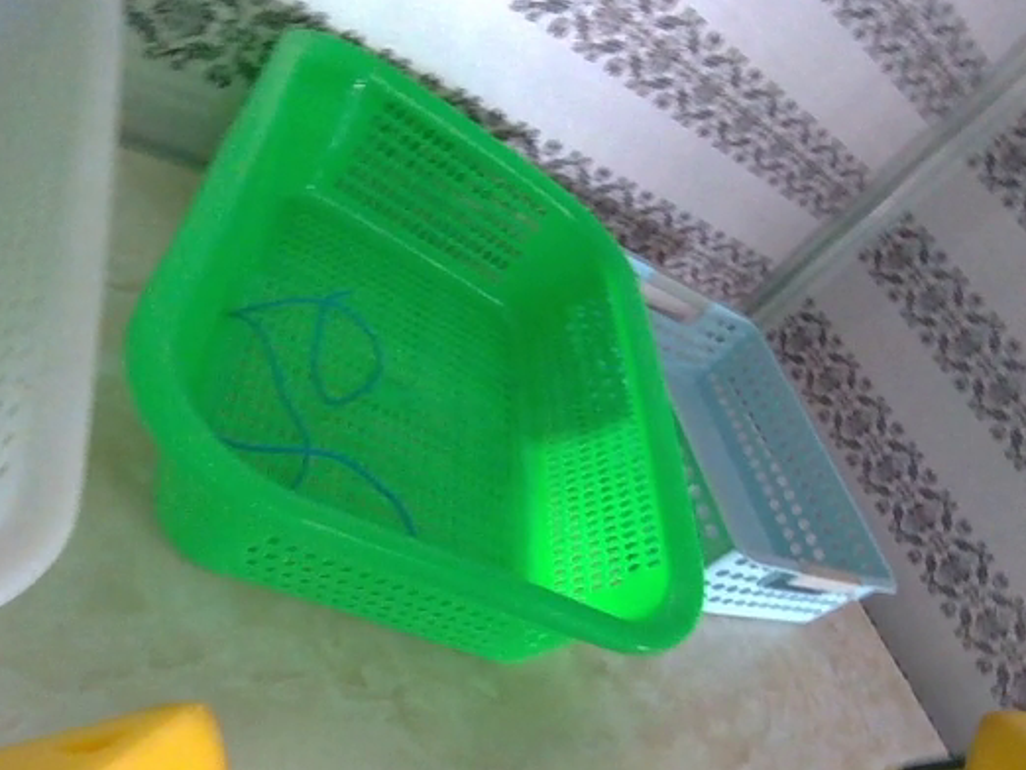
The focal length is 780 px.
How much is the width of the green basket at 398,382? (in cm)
26.2
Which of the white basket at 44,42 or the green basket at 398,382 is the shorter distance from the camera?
white basket
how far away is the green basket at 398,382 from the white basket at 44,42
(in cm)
22.1
